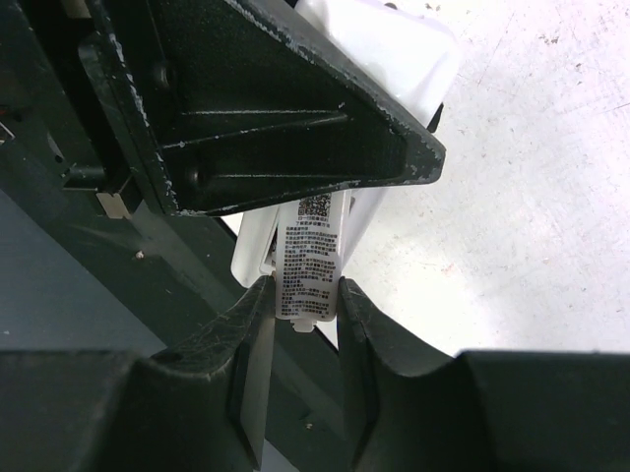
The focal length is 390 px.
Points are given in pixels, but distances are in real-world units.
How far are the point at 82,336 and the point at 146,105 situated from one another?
1.249ft

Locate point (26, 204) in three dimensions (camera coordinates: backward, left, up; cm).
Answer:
(-33.2, 24.9, 2.7)

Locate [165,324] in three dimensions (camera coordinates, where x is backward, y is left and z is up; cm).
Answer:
(-37.1, 14.1, -8.6)

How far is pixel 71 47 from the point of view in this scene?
0.085 metres

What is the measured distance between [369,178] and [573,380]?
8.9 cm

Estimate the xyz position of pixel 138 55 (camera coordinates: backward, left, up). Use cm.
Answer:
(-8.4, 3.8, 3.9)

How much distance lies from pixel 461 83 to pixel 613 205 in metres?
0.150

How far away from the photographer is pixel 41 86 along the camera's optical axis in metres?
0.085

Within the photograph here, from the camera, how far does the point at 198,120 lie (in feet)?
0.338

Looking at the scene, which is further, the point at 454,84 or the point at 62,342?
the point at 62,342

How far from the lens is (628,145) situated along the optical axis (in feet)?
0.884

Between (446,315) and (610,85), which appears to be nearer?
(610,85)

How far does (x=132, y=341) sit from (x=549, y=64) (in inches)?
16.64

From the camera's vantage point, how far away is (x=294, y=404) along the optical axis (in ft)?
1.306

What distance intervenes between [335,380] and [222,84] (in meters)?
0.338

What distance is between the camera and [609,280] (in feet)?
1.022

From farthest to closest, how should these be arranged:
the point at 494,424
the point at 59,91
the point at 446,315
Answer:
the point at 446,315 → the point at 59,91 → the point at 494,424

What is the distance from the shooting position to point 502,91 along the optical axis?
26.4 cm

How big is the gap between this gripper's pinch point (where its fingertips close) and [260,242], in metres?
0.026

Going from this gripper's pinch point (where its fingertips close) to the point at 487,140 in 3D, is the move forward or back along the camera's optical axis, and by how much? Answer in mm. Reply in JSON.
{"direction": "forward", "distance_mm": 128}

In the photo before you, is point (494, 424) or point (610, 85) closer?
point (494, 424)

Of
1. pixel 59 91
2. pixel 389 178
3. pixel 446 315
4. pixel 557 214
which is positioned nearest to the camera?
pixel 59 91

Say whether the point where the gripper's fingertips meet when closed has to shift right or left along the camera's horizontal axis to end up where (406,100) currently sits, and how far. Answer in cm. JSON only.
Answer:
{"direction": "right", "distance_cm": 2.9}

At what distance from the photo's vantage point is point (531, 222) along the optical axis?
29.8cm

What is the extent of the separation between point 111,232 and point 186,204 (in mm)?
264

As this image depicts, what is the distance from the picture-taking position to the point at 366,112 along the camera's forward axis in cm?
10.2

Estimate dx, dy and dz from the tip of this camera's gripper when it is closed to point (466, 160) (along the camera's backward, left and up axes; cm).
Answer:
(-13.5, -11.6, 7.3)
